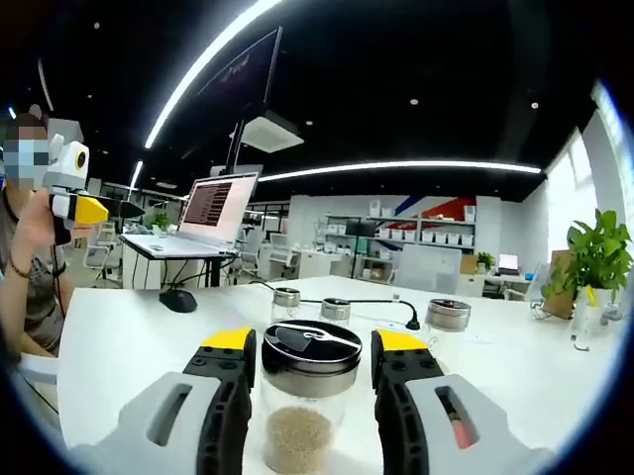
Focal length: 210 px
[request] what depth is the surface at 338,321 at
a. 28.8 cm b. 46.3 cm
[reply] a.
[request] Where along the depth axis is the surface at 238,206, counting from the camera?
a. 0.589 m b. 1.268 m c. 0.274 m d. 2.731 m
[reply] a.
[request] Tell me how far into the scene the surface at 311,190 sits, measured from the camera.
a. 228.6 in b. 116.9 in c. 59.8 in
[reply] a.
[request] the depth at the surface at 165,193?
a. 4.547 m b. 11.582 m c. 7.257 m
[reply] a.
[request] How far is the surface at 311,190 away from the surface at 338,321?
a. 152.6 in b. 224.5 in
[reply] b.
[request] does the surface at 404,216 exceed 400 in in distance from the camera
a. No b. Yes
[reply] a.
